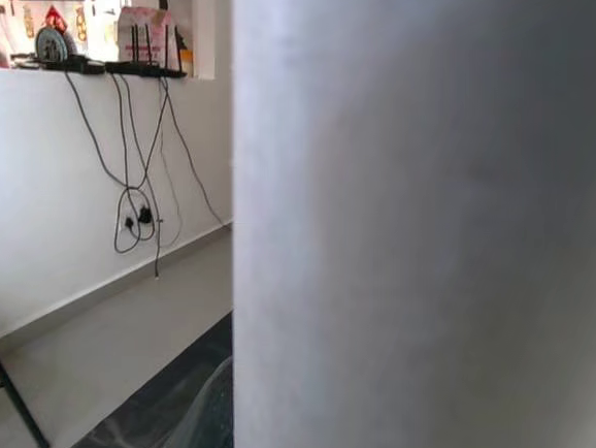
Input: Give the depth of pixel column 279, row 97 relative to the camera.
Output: around 42 mm
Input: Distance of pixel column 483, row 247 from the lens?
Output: around 36 mm
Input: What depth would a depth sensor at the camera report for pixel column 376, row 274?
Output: around 39 mm
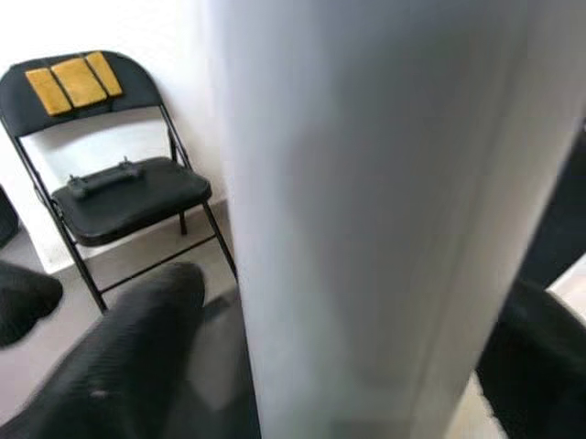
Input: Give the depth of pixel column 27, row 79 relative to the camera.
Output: around 862 mm
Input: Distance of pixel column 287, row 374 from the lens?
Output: around 67 mm
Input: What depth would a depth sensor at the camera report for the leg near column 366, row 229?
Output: around 47 mm
